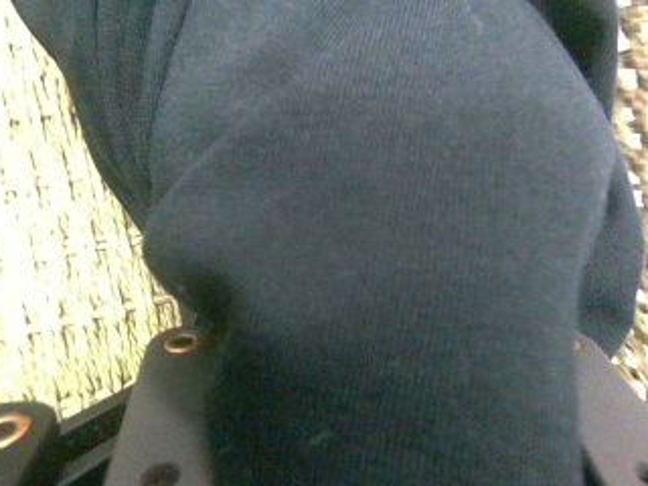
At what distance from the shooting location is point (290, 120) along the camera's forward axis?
0.061 metres

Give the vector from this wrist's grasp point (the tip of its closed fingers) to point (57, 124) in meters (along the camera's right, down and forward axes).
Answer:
(-0.095, -0.048, 0.030)

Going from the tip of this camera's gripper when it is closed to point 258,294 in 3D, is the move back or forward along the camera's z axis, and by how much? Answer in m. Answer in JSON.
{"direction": "back", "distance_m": 0.054}

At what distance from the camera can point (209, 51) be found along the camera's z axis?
0.237ft

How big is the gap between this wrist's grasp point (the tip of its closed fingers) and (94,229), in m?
0.087

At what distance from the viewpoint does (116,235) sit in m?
0.145

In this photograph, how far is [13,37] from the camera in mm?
144

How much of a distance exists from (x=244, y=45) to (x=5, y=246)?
4.65 inches

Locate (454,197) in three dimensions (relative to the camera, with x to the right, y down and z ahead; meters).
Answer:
(0.017, -0.006, 0.057)

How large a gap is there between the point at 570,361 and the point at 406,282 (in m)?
0.025

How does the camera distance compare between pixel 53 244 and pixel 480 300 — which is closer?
pixel 480 300

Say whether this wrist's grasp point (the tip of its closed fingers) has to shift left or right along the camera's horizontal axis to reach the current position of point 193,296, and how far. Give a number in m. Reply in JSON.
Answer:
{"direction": "left", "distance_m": 0.026}

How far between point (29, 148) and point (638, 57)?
20.9 centimetres

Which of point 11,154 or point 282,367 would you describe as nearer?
point 282,367

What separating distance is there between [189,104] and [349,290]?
0.138 ft

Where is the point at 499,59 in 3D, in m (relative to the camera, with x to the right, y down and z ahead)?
(0.024, -0.025, 0.061)

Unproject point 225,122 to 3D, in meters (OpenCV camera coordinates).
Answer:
(-0.015, -0.019, 0.067)

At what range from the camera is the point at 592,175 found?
0.062 m

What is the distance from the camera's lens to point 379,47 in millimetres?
61

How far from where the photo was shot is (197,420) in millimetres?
65

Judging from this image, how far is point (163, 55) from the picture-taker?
0.261 feet

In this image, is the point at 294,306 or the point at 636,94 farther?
the point at 636,94

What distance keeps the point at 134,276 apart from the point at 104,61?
2.93 inches

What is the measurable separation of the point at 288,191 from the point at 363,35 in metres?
0.024

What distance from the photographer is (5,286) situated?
13.5 cm
